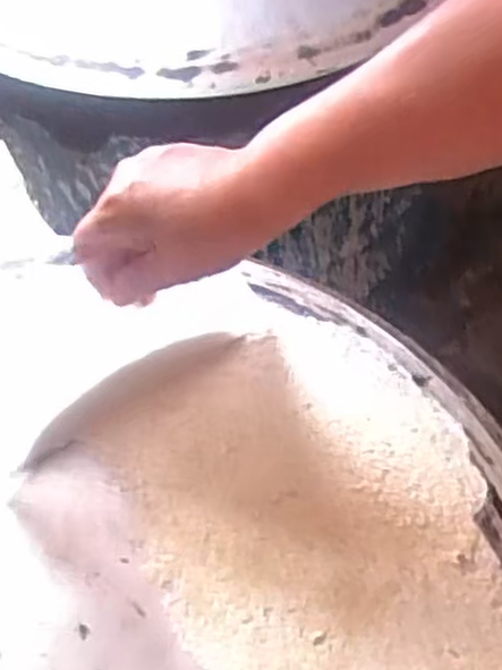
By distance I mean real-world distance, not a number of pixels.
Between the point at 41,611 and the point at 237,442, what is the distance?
0.448 ft

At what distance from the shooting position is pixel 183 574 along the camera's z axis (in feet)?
1.557

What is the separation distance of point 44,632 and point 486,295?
39.10 inches

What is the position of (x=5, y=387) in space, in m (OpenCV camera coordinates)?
(-0.154, 0.031, 0.553)

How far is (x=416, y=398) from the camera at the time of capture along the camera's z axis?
1.706ft

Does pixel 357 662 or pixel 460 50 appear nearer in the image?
pixel 460 50

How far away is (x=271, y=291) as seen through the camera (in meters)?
0.566

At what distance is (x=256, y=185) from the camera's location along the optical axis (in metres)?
0.392

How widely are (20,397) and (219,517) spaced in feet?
0.508

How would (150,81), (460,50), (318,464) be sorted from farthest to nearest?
(150,81) > (318,464) > (460,50)

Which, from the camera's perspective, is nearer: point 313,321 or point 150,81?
point 313,321

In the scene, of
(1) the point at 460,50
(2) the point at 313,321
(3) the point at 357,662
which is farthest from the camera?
(2) the point at 313,321

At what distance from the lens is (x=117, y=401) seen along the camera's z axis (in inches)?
20.62

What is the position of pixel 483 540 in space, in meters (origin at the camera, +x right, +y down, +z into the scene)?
(0.135, 0.118, 0.473)

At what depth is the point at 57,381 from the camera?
551 mm

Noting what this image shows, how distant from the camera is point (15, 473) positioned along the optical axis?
0.513 meters

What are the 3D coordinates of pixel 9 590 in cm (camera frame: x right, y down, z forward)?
(-12.8, 13.7, 48.0)

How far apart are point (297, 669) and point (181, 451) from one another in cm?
13.8

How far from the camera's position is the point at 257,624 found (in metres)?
0.459

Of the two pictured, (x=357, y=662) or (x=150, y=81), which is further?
(x=150, y=81)

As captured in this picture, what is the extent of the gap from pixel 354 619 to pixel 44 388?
0.241 meters

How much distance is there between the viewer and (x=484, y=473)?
492 mm

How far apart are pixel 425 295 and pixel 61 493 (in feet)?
2.941
